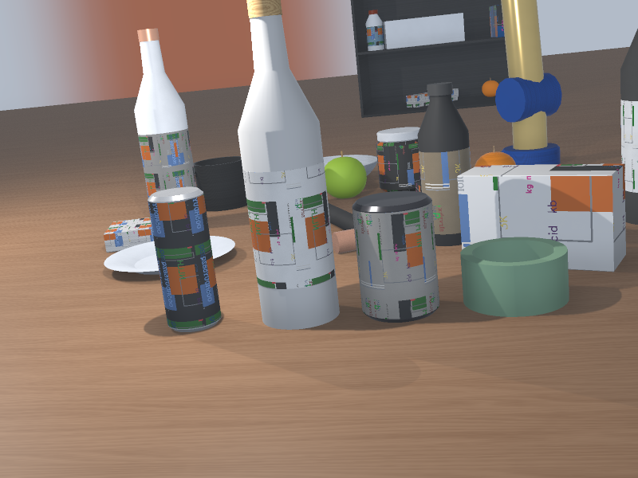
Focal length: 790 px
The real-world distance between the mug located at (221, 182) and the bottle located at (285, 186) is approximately 625 millimeters.
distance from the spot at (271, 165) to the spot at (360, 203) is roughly 89 millimeters
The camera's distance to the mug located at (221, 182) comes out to 1318 millimeters.
